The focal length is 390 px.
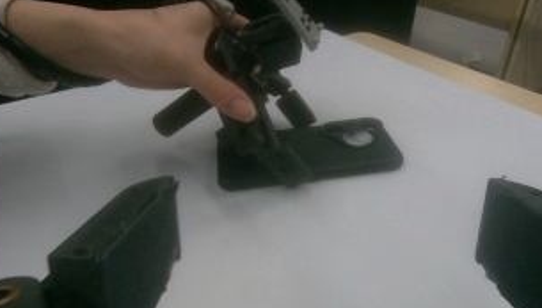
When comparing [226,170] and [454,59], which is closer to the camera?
[226,170]

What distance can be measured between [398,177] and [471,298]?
125 millimetres

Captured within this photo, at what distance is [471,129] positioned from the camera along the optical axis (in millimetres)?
385

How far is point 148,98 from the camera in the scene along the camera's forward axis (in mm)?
480

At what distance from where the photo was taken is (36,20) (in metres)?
0.277

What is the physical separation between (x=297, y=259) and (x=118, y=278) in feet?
0.668

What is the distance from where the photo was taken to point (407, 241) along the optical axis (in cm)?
26.6

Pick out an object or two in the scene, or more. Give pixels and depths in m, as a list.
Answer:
- case (352, 148): 0.352 m

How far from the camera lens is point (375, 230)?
27.7 centimetres

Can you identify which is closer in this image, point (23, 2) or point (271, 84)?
point (23, 2)

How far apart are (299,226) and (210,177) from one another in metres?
0.101

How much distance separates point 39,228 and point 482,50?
240.9 cm

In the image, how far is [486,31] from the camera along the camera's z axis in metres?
2.107

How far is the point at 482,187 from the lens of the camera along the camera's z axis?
30.9cm

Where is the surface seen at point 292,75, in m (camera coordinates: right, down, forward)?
(0.029, -0.103, 0.514)

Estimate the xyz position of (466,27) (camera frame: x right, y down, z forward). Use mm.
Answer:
(1145, -739, 2225)

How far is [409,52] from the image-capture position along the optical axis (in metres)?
0.617

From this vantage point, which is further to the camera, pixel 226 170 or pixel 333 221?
pixel 226 170
